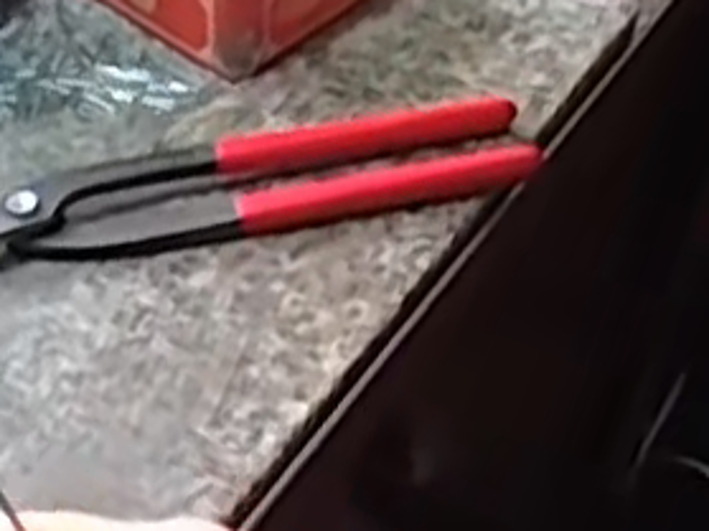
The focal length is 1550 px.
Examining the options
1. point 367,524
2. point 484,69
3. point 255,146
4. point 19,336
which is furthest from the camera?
point 367,524

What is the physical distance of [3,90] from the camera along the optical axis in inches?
22.00

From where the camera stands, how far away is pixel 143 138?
54.0cm

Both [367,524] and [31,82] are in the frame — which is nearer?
[31,82]

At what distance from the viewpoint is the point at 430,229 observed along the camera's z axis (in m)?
0.523

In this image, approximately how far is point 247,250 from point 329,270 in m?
0.028

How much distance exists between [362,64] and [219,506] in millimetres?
200

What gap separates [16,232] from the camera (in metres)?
0.493

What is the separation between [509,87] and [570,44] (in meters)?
0.032

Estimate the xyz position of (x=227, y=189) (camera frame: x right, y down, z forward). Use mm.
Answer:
(-44, -26, 530)

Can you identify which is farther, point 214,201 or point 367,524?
point 367,524

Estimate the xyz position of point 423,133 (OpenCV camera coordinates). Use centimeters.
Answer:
(2.3, -4.5, 53.6)

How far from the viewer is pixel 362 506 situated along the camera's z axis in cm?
123.8

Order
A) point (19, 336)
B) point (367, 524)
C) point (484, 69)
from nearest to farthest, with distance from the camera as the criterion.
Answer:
point (19, 336) < point (484, 69) < point (367, 524)

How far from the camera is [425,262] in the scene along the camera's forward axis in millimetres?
514

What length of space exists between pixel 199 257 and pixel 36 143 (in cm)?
8.0

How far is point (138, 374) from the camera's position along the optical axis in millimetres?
473

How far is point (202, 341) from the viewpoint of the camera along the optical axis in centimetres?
48.2

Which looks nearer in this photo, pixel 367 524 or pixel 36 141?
pixel 36 141

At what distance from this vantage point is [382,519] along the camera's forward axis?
1243 millimetres

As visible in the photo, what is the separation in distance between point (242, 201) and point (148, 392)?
77 mm

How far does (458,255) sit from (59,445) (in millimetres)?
153

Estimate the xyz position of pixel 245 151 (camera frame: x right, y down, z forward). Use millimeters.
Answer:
(-37, -39, 526)
